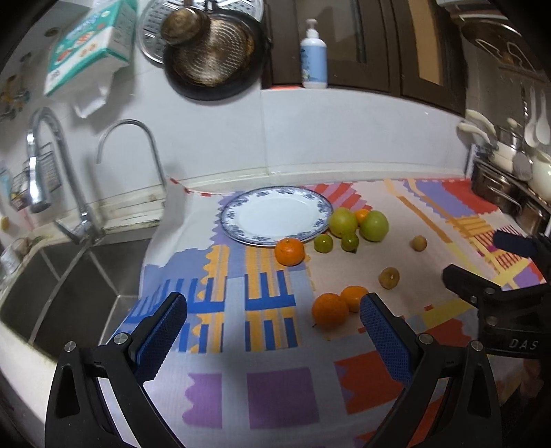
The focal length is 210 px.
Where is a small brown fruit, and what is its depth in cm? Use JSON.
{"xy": [389, 277], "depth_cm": 23.5}
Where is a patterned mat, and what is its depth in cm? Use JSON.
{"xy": [275, 396], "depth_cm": 15.4}
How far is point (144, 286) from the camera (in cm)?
31.3
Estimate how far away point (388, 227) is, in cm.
30.8
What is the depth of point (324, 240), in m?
0.31
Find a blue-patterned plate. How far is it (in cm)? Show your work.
Location: (234, 220)
Edge pixels: (221, 224), (332, 207)
Size in the image = √((332 - 221)² + (224 - 207)²) = 112 px
Real size ≈ 21.3 cm
Depth = focal length × real size / size in the image = 210 × 21.3 / 112 = 39.9 cm
